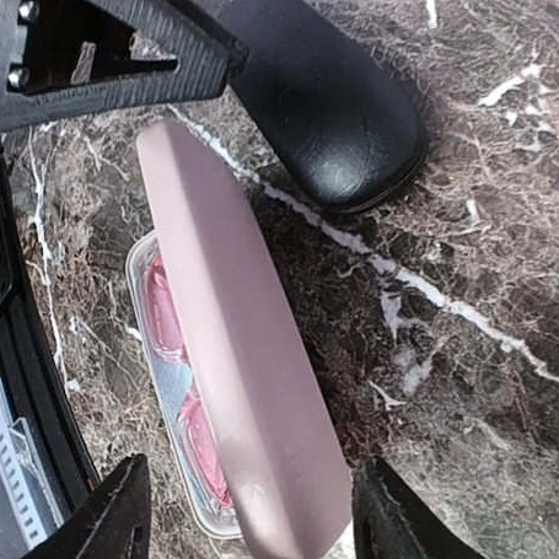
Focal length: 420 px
The lateral shift required before the jaws line up with the pink oblong hard case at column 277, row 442 is 0.7 cm to the right.
The forward distance from the fingertips along the tool axis to the pink oblong hard case is 1.4 cm.
